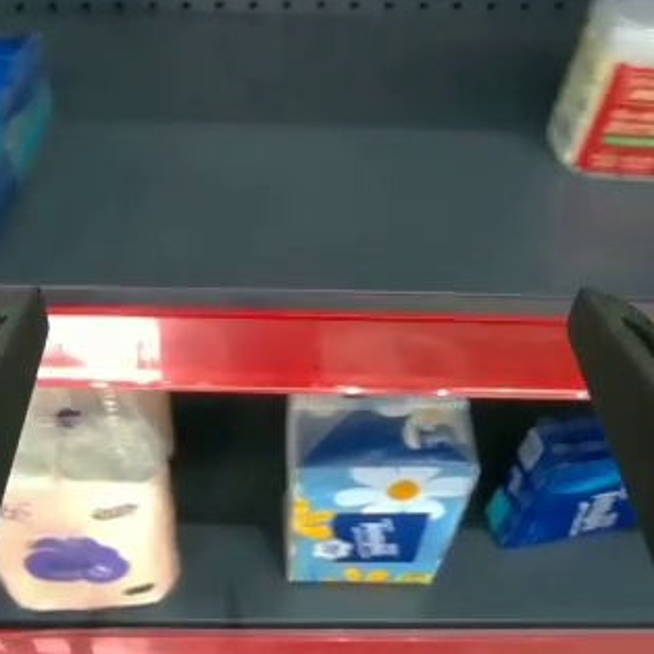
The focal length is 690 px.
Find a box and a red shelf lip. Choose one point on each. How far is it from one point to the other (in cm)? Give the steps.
Box: at (382, 450), depth ≈ 50.6 cm
Red shelf lip: at (19, 648), depth ≈ 61.4 cm
Offset in the image plane ≈ 36.5 cm
Depth offset = 61.4 − 50.6 = 10.8 cm
Straight-line distance = √(offset in the image plane² + depth offset²) = √(36.5² + 10.8²) = 38.1 cm
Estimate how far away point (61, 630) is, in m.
0.609
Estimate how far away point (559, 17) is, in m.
0.502
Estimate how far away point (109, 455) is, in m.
0.513
